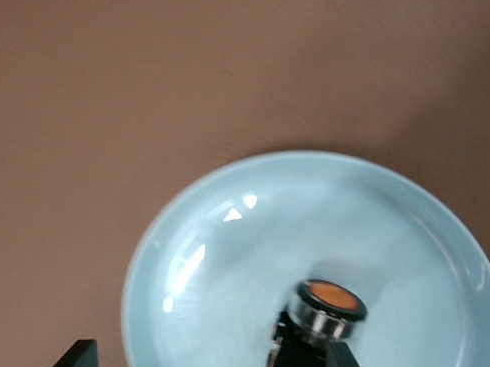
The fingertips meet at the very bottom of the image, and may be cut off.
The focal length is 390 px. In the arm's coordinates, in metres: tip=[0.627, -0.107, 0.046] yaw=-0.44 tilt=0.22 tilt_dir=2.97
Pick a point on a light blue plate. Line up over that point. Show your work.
Light blue plate: at (212, 272)
Where the gripper would land: (233, 321)
Offset right in the image ~ -0.011 m
Offset up in the image ~ 0.027 m
Image right, in the arm's axes = (cos(yaw), sin(yaw)) = (cos(-0.44), sin(-0.44)) = (0.905, -0.426)
Image up, in the arm's axes = (-sin(yaw), cos(yaw)) = (0.426, 0.905)
Move = offset right * image right + offset up * image up = -0.011 * (0.905, -0.426) + 0.027 * (0.426, 0.905) = (0.002, 0.029) m
Goal = tip + move = (0.627, -0.107) + (0.002, 0.029) = (0.629, -0.078) m
Length of the move = sqrt(0.002**2 + 0.029**2) = 0.029 m
Lined up before the move (within 0.02 m)? 0.029 >= 0.02, so no
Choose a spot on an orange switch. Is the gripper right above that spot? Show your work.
Orange switch: at (311, 352)
Where the gripper would land: (233, 321)
Offset right in the image ~ 0.041 m
Offset up in the image ~ -0.005 m
Image right, in the arm's axes = (cos(yaw), sin(yaw)) = (cos(-0.44), sin(-0.44)) = (0.905, -0.426)
Image up, in the arm's axes = (-sin(yaw), cos(yaw)) = (0.426, 0.905)
Move = offset right * image right + offset up * image up = 0.041 * (0.905, -0.426) + (-0.005) * (0.426, 0.905) = (0.035, -0.022) m
Goal = tip + move = (0.627, -0.107) + (0.035, -0.022) = (0.662, -0.129) m
Length of the move = sqrt(0.035**2 + (-0.022)**2) = 0.041 m
Lined up (within 0.02 m)? 0.041 >= 0.02, so no
